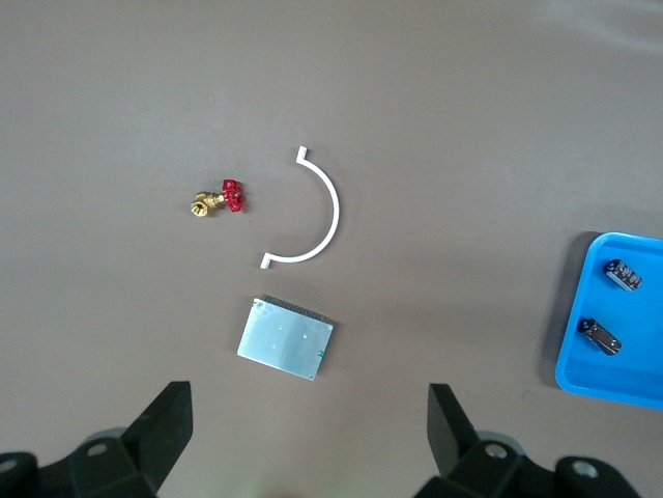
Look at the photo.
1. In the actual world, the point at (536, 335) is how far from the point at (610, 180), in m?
0.271
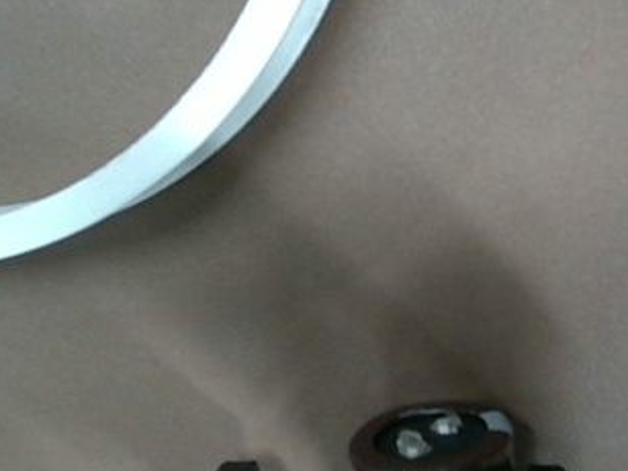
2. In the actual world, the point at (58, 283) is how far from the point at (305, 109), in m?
0.061
